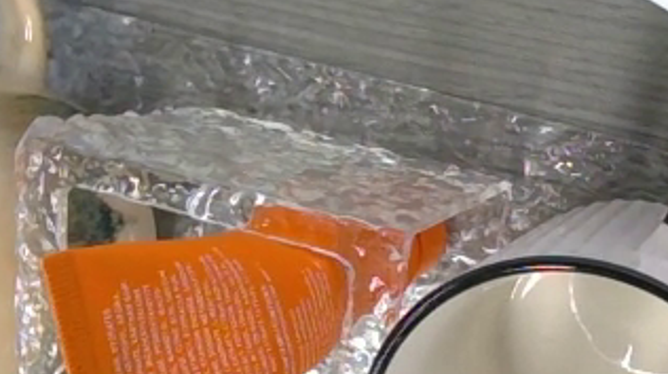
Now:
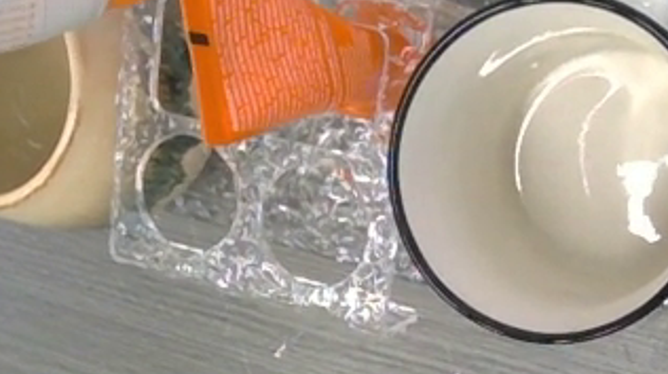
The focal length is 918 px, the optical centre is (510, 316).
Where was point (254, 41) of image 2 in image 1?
[174, 355]
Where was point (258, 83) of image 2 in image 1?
out of view
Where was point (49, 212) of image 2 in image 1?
out of view
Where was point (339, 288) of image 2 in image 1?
out of view
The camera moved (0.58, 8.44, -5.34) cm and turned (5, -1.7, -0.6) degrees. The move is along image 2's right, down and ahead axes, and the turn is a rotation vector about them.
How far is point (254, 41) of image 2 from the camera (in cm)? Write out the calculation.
In image 1: (174, 355)
Lens distortion: small
Without the rotation = (174, 355) rotated by (-5, 1.7, 0.6) degrees = (201, 432)
Disparity in y = 432 - 41 = 391 px
Pixels from centre = 432 - 316 = 116 px
Depth = (focal length * move down - pixels from centre * move ahead) / disparity = (918 * 8.44 - 116 * (-5.34)) / 391 = (7747.92 - (-619.44)) / 391 = 8367.36 / 391 = 21.4 cm
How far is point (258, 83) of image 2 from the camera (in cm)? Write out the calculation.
In image 1: out of view, so can't triangulate
Depth ≈ 21.2 cm
